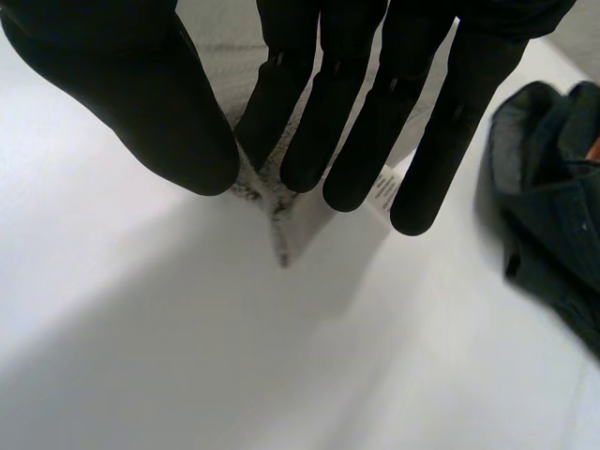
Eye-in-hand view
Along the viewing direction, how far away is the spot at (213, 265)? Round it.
17 cm
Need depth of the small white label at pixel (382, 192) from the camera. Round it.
22 cm
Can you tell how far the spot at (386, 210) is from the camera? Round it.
22 cm
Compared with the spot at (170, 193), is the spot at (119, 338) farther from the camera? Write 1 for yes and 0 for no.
0
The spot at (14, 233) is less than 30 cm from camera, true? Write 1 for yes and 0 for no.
1
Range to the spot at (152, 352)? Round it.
15 cm
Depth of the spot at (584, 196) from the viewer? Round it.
19 cm
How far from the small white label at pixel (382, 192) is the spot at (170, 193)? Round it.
12 cm
